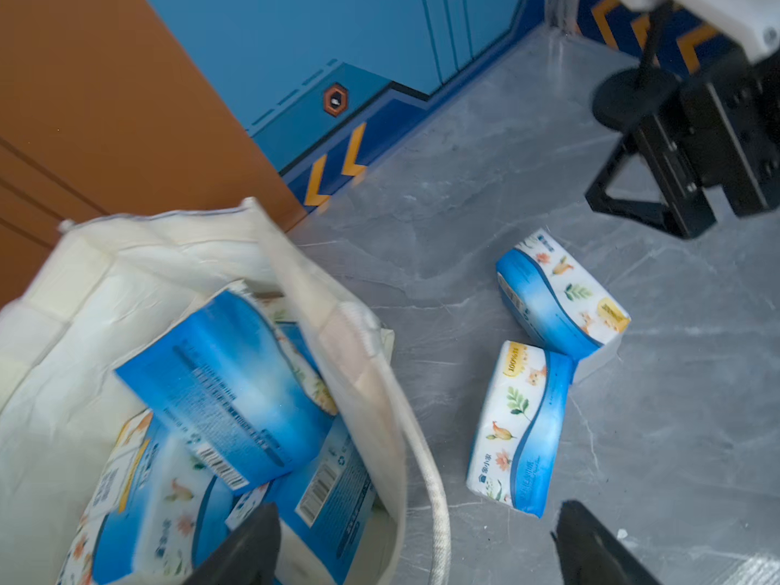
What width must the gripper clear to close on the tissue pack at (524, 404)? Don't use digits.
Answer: three inches
